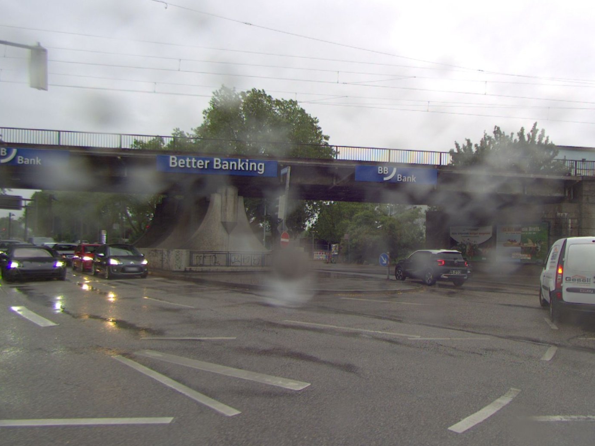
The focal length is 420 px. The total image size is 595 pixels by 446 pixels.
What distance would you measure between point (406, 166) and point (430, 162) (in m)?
2.27

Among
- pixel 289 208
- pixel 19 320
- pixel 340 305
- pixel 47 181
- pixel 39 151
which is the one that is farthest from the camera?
pixel 289 208

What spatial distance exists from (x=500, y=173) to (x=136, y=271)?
21.3 meters

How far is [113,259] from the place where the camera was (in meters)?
19.7

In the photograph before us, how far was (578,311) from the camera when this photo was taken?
7625mm

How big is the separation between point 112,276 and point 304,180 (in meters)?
11.8

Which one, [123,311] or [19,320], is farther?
[123,311]

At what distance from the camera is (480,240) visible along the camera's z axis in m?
29.8

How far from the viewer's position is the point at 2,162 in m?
25.7

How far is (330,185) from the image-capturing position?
27.8 m

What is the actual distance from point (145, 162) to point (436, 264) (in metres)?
17.6

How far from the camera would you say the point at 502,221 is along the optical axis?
28.5 meters

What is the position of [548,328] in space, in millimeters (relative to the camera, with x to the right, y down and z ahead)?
(4914, 1981, 7754)

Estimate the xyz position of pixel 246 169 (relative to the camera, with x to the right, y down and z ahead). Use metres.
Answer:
(-2.88, -2.95, 24.77)

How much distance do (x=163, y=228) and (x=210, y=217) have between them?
9.44 metres

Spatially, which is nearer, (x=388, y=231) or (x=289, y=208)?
(x=388, y=231)

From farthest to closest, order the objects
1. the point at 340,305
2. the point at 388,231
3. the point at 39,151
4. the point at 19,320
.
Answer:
the point at 388,231 > the point at 39,151 > the point at 340,305 > the point at 19,320

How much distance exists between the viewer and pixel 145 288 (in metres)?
14.3

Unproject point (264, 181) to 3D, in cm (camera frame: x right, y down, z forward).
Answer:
(-205, -255, 2781)

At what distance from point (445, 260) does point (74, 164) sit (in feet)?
69.9

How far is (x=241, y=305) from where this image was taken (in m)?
10.8

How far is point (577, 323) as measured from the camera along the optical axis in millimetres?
7566

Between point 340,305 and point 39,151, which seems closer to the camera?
point 340,305
